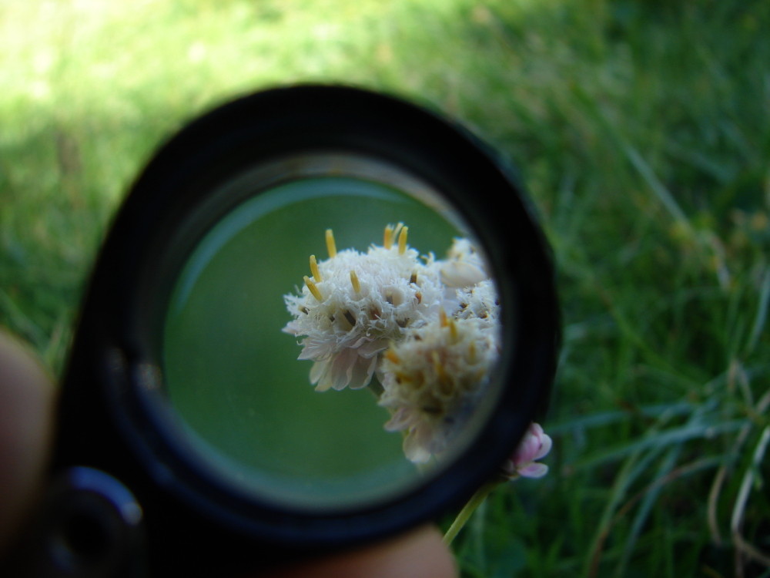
the black lens rim at (276, 139) physical width = 0.026 m.
width across the round glass lens at (332, 339) = 0.022 m.
the black lens rim at (276, 139) depth estimate = 0.051 m.
